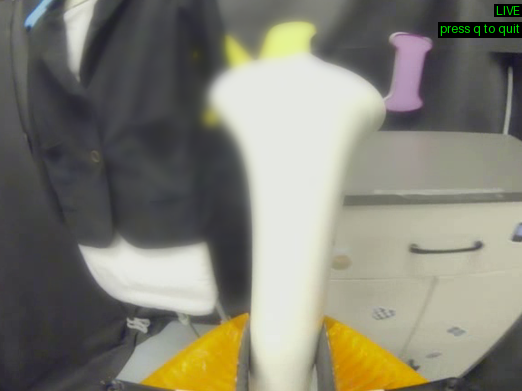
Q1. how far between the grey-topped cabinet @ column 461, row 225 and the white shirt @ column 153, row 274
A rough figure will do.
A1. Roughly 498 millimeters.

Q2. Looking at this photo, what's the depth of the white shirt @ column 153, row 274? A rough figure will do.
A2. Roughly 487 millimeters.

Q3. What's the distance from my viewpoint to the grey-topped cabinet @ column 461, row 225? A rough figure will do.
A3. Roughly 300 millimeters.

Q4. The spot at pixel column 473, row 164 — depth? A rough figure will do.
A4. Roughly 323 millimeters.

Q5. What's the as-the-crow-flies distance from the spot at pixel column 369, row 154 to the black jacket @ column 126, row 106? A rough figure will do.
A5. Roughly 374 millimeters.

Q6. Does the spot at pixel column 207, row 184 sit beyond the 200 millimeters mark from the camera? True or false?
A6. True.

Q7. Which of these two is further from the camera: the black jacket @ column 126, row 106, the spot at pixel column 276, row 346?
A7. The black jacket @ column 126, row 106.

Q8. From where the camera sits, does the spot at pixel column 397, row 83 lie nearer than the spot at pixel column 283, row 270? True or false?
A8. False.

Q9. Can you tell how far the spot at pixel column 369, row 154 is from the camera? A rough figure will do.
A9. Roughly 399 millimeters.

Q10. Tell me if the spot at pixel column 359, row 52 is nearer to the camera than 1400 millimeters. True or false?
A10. True.

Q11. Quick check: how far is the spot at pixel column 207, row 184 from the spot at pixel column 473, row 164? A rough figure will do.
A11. Roughly 392 millimeters.

